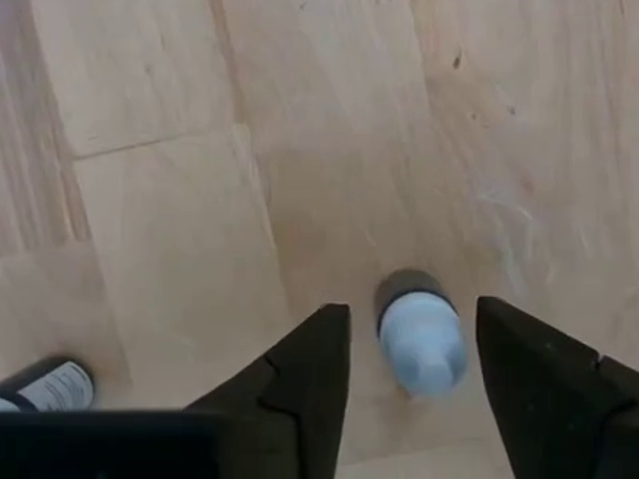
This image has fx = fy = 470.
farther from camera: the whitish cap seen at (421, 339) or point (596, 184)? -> point (596, 184)
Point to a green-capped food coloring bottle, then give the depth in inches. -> can't see any green-capped food coloring bottle
